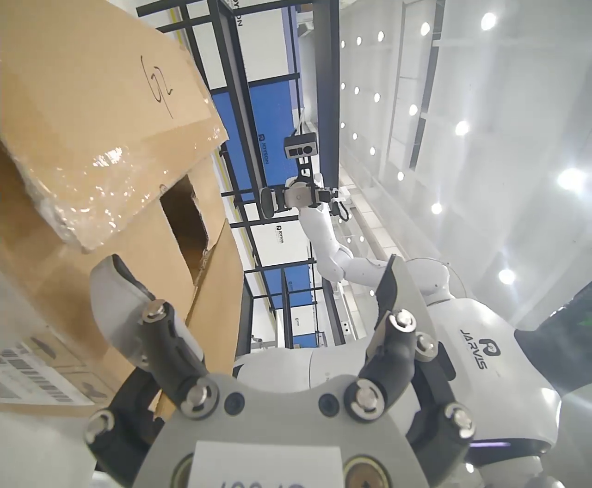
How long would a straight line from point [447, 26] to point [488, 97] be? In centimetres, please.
136.8 centimetres
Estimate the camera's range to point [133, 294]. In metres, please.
0.080 metres
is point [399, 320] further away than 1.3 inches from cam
Yes
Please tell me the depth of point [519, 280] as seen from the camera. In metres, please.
3.537 metres
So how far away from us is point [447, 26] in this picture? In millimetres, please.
3191 millimetres
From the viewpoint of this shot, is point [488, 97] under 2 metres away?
No
